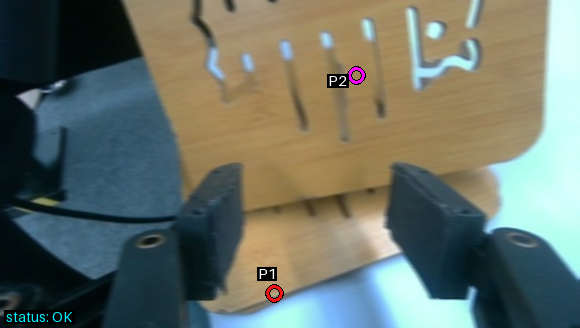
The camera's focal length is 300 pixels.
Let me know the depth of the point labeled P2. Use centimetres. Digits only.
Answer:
8.9
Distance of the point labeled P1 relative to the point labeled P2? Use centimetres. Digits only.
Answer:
9.2
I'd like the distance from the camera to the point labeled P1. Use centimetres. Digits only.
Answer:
12.4
